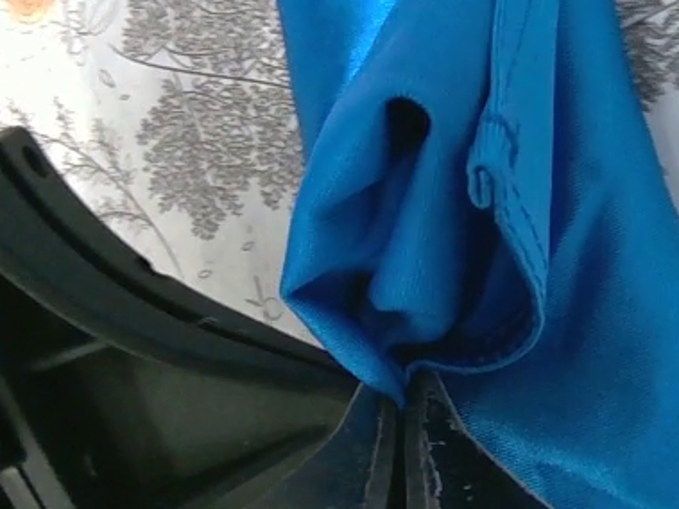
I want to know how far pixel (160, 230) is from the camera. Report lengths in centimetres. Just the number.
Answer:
25.1
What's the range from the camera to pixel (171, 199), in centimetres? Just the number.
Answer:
24.6
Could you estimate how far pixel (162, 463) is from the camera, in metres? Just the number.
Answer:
0.155
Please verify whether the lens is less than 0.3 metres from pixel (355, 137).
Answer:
Yep.
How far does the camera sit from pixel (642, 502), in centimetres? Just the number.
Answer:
13.7
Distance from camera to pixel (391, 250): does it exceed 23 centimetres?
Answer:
Nope.
